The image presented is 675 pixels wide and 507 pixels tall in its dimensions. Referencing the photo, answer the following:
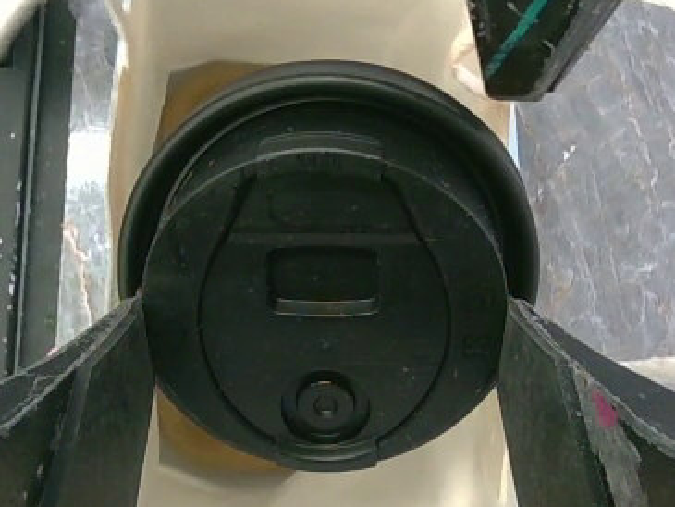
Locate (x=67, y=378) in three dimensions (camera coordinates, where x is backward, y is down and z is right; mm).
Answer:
(-103, 18, -38)

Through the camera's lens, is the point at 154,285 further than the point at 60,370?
Yes

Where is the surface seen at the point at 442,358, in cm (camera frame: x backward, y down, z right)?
(-14.3, 2.0, 2.1)

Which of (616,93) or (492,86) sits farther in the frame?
(616,93)

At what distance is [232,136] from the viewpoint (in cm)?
13.5

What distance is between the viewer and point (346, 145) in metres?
0.13

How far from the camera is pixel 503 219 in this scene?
0.14 m

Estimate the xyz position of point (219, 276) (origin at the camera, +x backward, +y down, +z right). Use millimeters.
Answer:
(-136, 4, -22)

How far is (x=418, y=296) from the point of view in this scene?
0.450 feet

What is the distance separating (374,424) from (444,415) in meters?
0.01

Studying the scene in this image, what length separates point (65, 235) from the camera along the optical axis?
0.43m

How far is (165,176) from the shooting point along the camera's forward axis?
14.0 cm

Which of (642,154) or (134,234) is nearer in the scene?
(134,234)

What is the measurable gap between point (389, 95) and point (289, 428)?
70mm

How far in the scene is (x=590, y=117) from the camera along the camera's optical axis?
48.0 centimetres

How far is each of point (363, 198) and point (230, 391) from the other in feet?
0.16

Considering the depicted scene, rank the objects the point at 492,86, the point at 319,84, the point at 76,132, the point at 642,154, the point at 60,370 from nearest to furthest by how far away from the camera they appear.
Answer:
the point at 60,370 → the point at 319,84 → the point at 492,86 → the point at 76,132 → the point at 642,154

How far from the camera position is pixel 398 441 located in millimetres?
152

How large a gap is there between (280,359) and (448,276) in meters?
0.04

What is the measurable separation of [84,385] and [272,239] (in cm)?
4.3

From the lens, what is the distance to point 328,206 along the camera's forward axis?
0.425 feet

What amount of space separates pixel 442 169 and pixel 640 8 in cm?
43.6

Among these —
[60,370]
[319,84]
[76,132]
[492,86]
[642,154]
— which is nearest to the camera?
[60,370]
